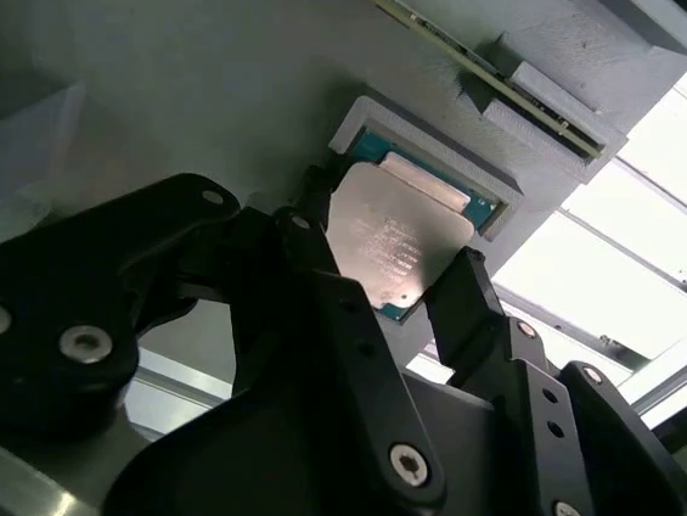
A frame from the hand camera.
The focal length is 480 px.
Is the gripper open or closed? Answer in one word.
Open
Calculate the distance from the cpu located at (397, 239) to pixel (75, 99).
approx. 101 millimetres
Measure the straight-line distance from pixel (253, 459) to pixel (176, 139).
approx. 111 millimetres
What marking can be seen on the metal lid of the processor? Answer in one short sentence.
It has several lines of small printed or engraved text.
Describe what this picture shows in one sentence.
Black mechanical gripper fingers are around a computer processor with a silver metal lid, which sits in a grey holder on a grey surface, with a circuit board standing in a slot nearby.
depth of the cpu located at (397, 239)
approx. 143 millimetres
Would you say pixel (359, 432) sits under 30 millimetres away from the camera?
no
